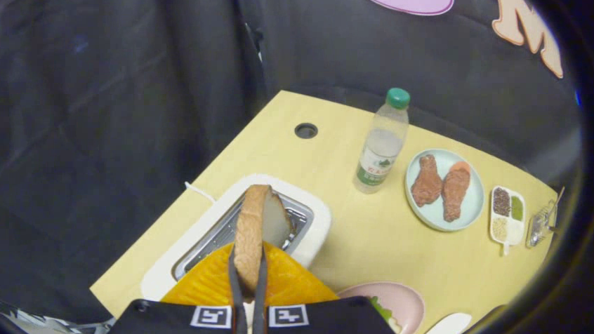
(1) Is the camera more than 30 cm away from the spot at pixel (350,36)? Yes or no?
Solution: Yes
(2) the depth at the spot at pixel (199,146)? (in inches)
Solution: 26.4 in
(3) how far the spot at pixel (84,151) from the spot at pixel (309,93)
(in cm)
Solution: 69.5 cm
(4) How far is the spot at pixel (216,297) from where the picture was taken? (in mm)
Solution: 77 mm
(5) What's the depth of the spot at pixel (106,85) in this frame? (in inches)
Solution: 14.0 in
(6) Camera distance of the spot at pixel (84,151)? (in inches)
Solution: 14.7 in
